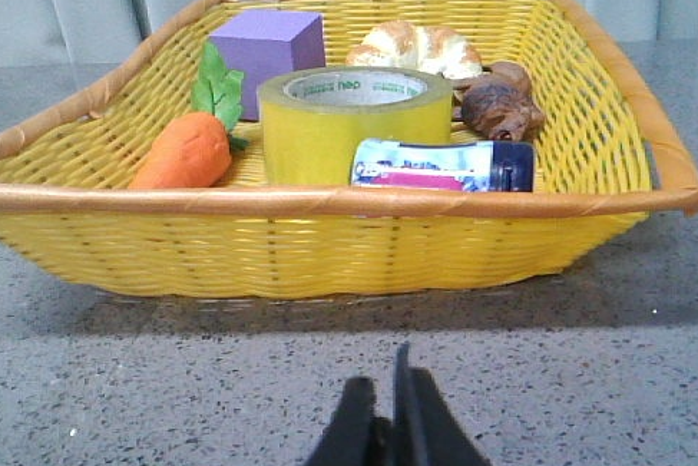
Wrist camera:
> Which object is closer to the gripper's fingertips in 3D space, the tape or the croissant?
tape
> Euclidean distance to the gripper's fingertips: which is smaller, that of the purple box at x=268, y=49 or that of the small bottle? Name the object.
small bottle
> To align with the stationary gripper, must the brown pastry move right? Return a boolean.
false
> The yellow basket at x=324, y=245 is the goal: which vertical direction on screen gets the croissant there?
down
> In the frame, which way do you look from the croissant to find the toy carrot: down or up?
down
